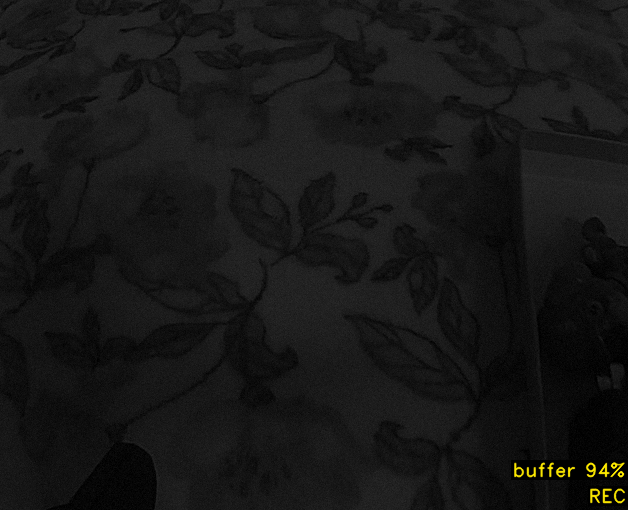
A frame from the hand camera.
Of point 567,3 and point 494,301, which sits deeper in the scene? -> Point 567,3.
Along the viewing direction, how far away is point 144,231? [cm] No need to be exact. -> 26 cm.
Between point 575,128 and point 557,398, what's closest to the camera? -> Point 557,398.
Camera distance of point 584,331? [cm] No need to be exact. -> 19 cm.
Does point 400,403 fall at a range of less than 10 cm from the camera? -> No.
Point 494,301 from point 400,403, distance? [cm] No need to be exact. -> 6 cm.
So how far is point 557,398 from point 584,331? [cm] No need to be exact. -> 4 cm.
